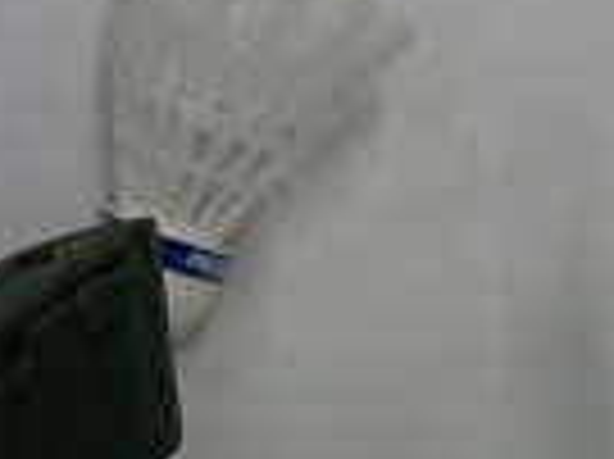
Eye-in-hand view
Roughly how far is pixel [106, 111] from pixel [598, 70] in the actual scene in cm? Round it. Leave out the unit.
11
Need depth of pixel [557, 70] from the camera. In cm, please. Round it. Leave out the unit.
23
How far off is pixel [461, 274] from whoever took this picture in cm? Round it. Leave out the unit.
21
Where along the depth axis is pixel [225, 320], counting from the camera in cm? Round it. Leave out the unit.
22
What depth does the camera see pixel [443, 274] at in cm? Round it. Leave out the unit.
21
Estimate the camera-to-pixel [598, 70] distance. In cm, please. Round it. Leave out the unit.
23
